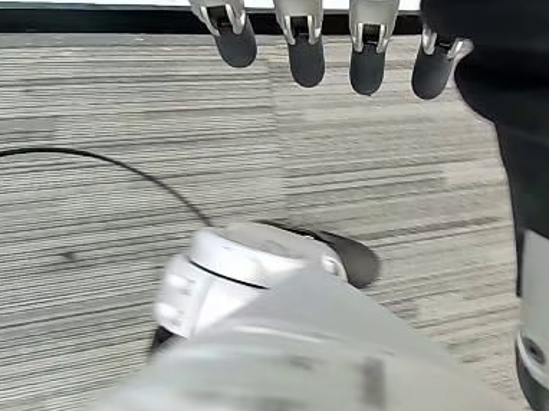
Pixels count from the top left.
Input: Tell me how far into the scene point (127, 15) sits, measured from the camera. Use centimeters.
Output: 64
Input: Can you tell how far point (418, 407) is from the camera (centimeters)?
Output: 13
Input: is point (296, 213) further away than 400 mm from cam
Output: yes
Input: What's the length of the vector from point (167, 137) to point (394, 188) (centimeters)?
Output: 33
